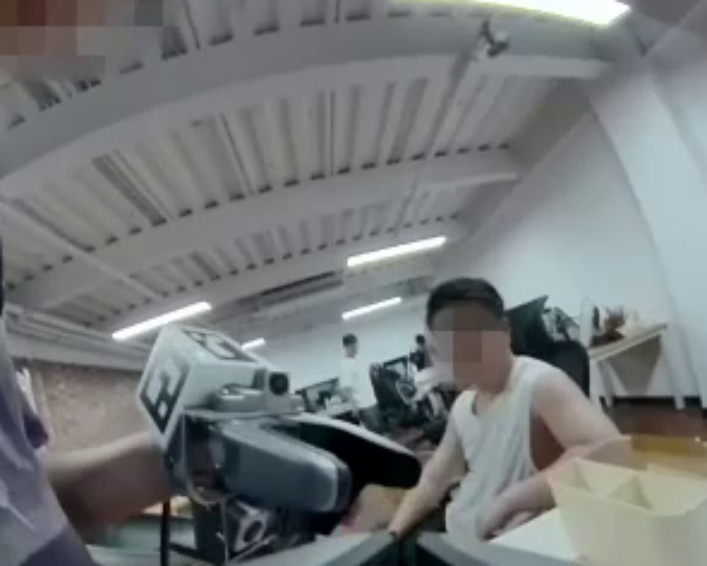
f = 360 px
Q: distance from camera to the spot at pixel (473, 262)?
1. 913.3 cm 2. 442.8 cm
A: 2. 442.8 cm
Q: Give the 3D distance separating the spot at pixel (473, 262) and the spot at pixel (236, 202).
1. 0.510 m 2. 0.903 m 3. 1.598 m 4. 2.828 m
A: 4. 2.828 m
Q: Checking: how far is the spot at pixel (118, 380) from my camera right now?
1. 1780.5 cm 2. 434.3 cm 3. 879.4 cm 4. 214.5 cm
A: 2. 434.3 cm
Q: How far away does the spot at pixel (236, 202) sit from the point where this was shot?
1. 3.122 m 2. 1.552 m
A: 1. 3.122 m
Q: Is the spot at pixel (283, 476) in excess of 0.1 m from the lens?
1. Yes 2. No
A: 1. Yes
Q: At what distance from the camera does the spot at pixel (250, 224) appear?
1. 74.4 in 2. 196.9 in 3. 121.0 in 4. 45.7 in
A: 3. 121.0 in
